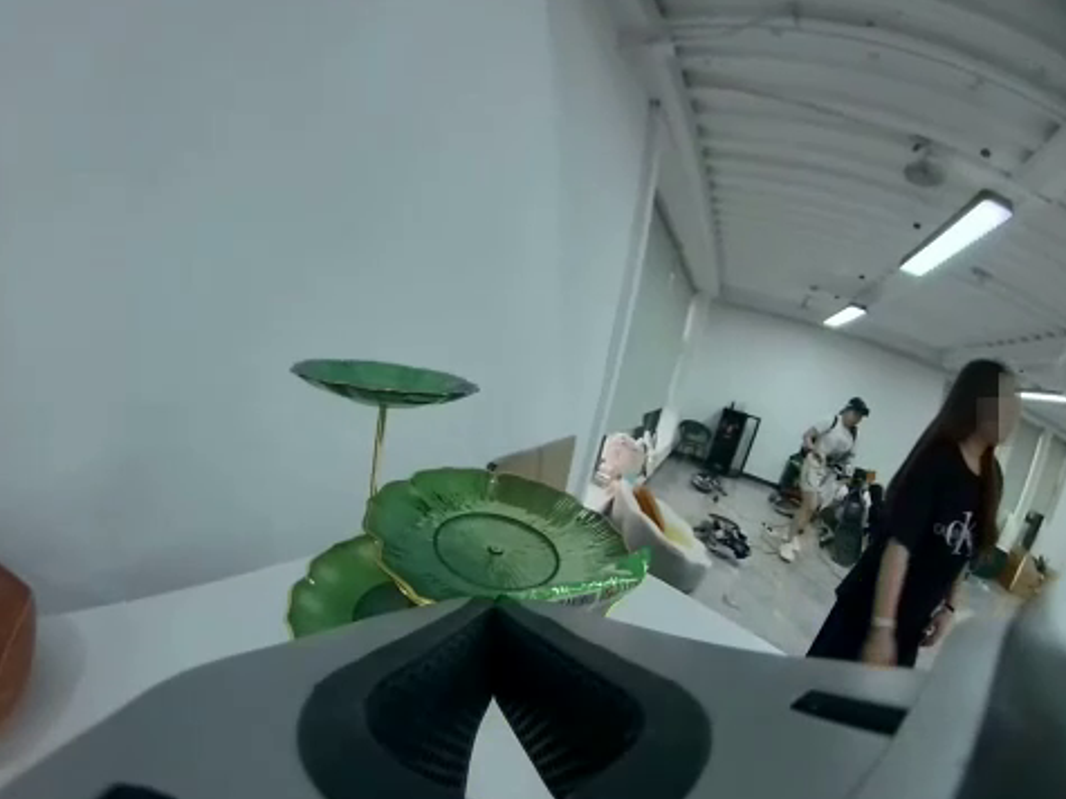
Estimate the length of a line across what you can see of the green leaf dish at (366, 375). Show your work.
Physical size ~ 15.3 cm
Edge pixels: (294, 373), (467, 395)
Apparent size = sqrt((467 - 294)**2 + (395 - 373)**2) = 174 px
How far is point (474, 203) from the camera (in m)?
0.63
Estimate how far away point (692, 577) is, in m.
1.90
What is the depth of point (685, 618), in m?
0.41
